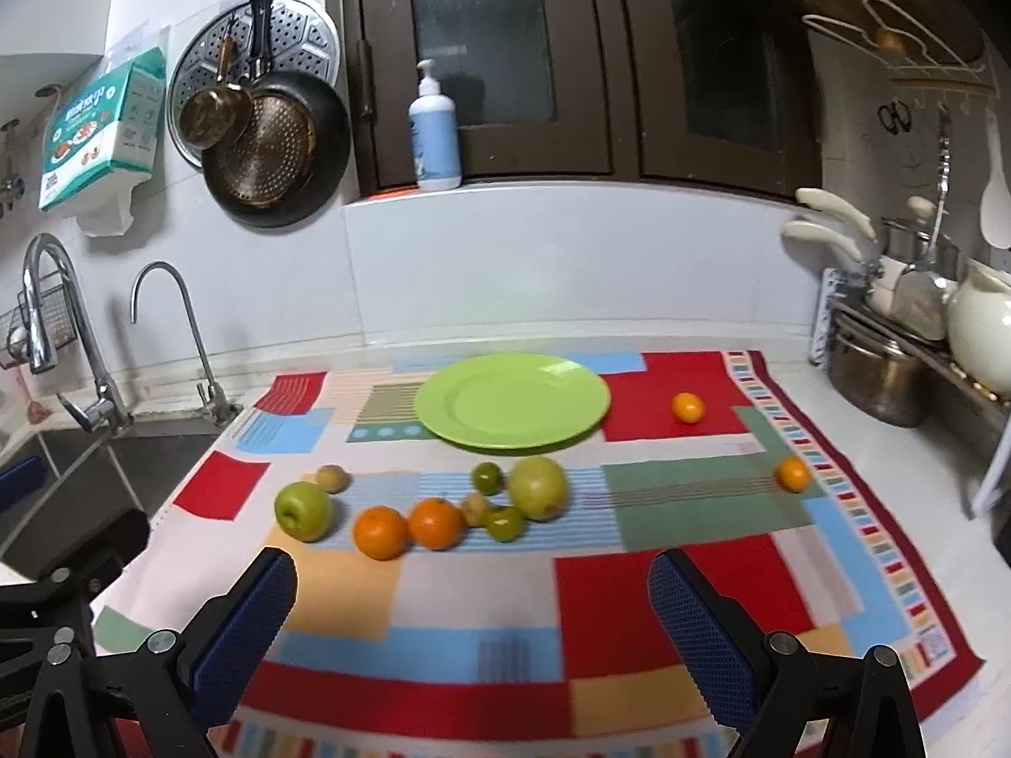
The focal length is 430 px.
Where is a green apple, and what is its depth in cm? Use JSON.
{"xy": [301, 507], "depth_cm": 31.3}
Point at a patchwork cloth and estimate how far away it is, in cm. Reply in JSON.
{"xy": [483, 692], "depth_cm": 21.4}
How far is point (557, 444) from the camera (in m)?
0.42
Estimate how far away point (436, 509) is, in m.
0.31
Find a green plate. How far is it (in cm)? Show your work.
Pixel: (491, 400)
Edges: (414, 401), (609, 401)
Apparent size = 609 - 414 = 195 px
True size ~ 21.8 cm
Depth = focal length * true size / apparent size = 430 * 21.8 / 195 = 48.1 cm
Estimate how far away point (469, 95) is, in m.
0.48
